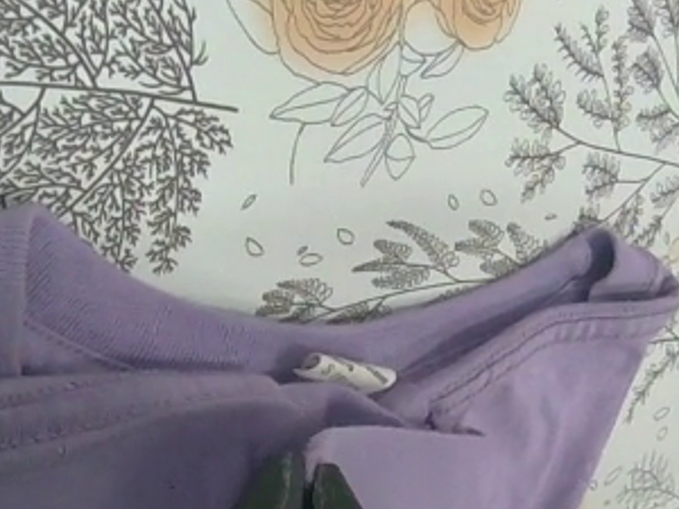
measured depth of the spot at pixel x=435, y=401 ... 212 millimetres
camera range to the spot at pixel x=542, y=136 ... 234 millimetres
farther from camera (the spot at pixel x=478, y=333 vs the spot at pixel x=288, y=268) ... the spot at pixel x=478, y=333
the spot at pixel x=523, y=73 depth ... 222 millimetres
